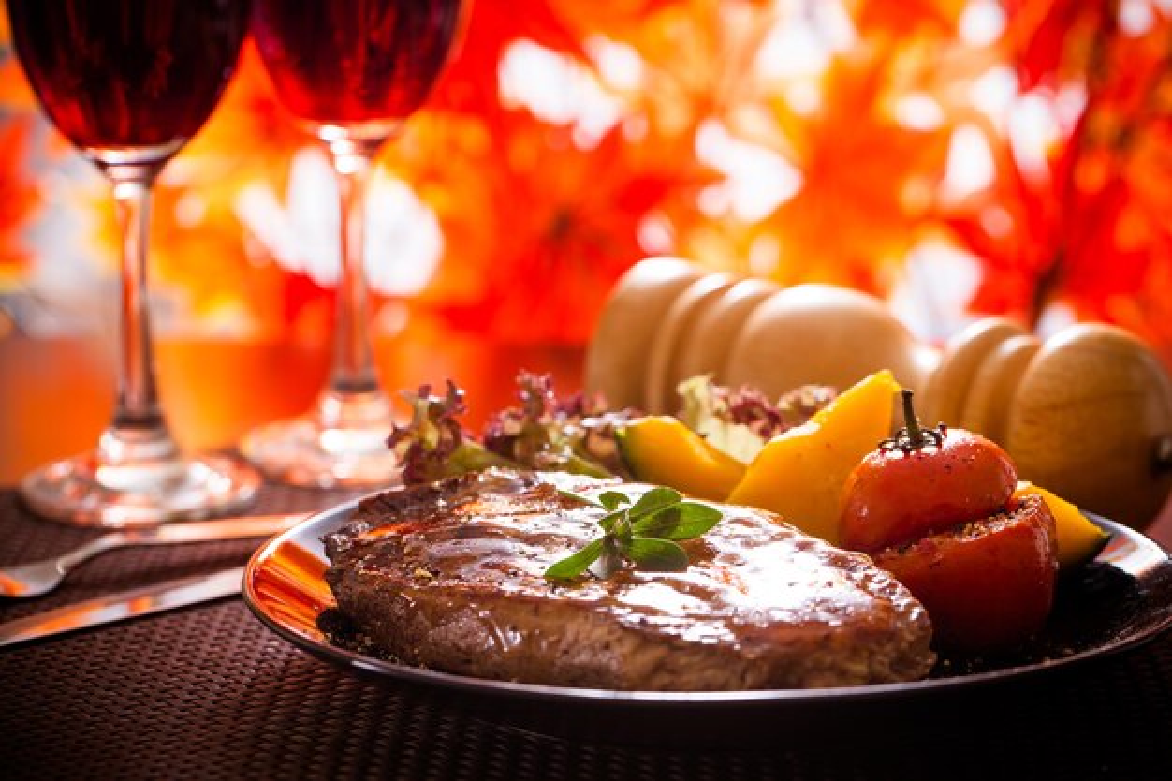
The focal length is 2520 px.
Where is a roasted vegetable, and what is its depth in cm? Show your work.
Location: (923, 484)
Endpoints: (839, 517), (1006, 454)
Apparent span = sqrt((1006 - 839)^2 + (517 - 454)^2) = 178 px
Physical span: about 4.5 cm
Depth = focal length * physical span / apparent span = 2520 * 4.5 / 178 = 63.7 cm
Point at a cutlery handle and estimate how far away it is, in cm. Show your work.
Location: (180, 534)
Endpoints: (57, 559), (306, 515)
Apparent span = sqrt((306 - 57)^2 + (559 - 515)^2) = 253 px
Physical span: about 7.9 cm
Depth = focal length * physical span / apparent span = 2520 * 7.9 / 253 = 78.7 cm
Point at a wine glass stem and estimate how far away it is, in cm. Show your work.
Location: (137, 345)
Endpoints: (133, 165), (137, 457)
Apparent span = sqrt((137 - 133)^2 + (457 - 165)^2) = 292 px
Physical span: about 9.9 cm
Depth = focal length * physical span / apparent span = 2520 * 9.9 / 292 = 85.4 cm
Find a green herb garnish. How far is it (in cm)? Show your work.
Location: (637, 534)
Endpoints: (545, 572), (716, 508)
Apparent span = sqrt((716 - 545)^2 + (572 - 508)^2) = 183 px
Physical span: about 4.3 cm
Depth = focal length * physical span / apparent span = 2520 * 4.3 / 183 = 59.2 cm
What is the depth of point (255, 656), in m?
0.66
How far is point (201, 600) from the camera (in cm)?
70.0
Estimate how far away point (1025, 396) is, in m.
0.80
